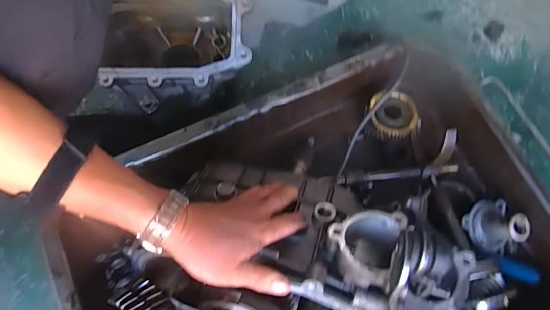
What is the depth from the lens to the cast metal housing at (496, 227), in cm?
54.2
